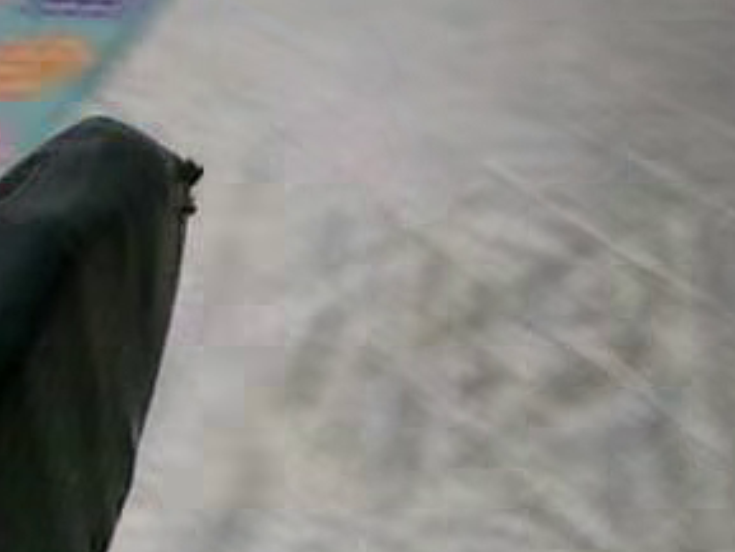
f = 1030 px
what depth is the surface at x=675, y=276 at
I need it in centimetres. The surface at x=675, y=276 sits about 69.6 centimetres away.
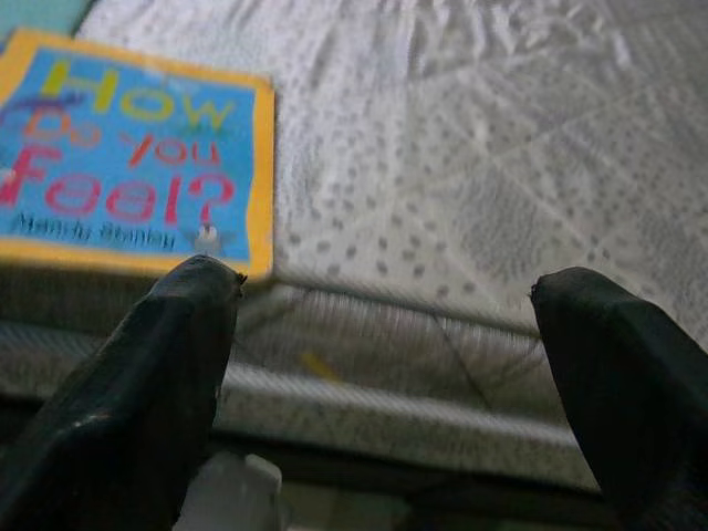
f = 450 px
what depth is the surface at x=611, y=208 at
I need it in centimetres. The surface at x=611, y=208 sits about 34.2 centimetres away.
